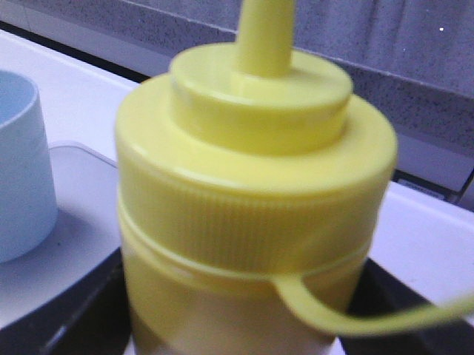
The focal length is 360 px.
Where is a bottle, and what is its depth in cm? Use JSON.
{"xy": [255, 164], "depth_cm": 6.5}
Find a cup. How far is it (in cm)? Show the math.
Pixel: (28, 207)
Edges: (28, 78), (28, 251)
Size in pixels = 251 - 78 = 173 px
Real size ≈ 9.1 cm
Depth = focal length * real size / size in pixels = 360 * 9.1 / 173 = 18.9 cm
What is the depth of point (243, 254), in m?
0.07
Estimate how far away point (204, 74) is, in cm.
7.2
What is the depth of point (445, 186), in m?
0.32
